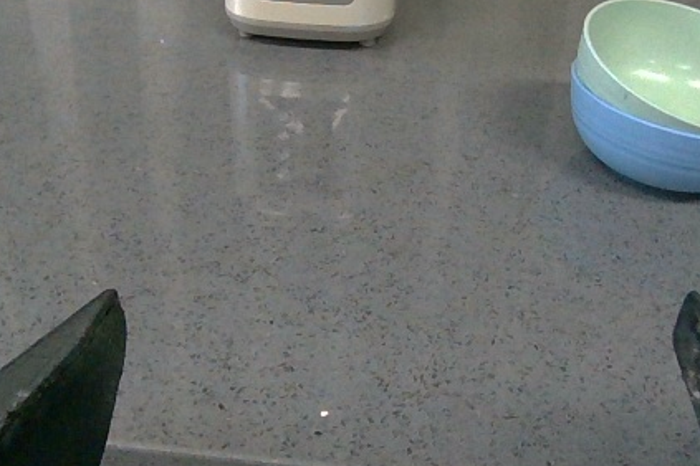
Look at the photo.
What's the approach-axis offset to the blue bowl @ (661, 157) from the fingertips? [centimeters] 24.6
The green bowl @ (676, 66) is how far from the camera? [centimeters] 45.0
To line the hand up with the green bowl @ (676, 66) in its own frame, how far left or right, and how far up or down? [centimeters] right: 22.7, then down: 9.0
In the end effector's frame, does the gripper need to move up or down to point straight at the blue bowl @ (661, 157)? down
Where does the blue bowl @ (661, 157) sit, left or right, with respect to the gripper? right
